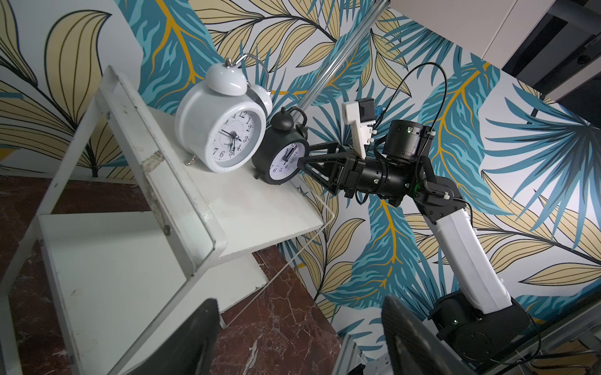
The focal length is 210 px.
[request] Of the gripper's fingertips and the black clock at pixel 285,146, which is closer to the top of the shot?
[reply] The black clock at pixel 285,146 is closer to the top edge than the gripper's fingertips.
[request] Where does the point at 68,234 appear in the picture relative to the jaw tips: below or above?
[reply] The point at 68,234 appears above the jaw tips in the picture.
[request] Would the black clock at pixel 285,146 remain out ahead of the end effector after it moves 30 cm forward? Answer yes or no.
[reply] no
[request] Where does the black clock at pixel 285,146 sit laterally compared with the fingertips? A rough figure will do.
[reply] About 2 cm left, I think.
